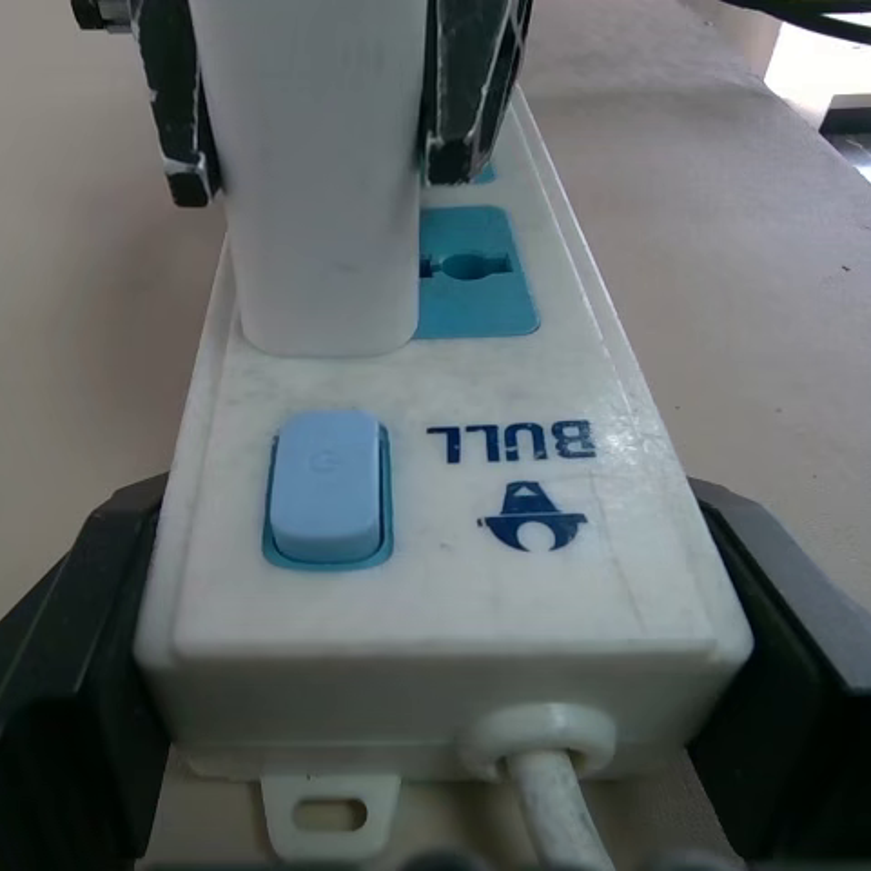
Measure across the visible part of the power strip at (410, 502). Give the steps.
Physical size ≈ 6.0 cm
Opposite edges: (141, 617), (650, 401)
Size in pixels = sqrt((650 - 141)^2 + (617 - 401)^2) = 553 px
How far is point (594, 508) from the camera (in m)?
0.07
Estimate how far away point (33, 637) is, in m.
0.06
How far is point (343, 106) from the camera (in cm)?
6.6
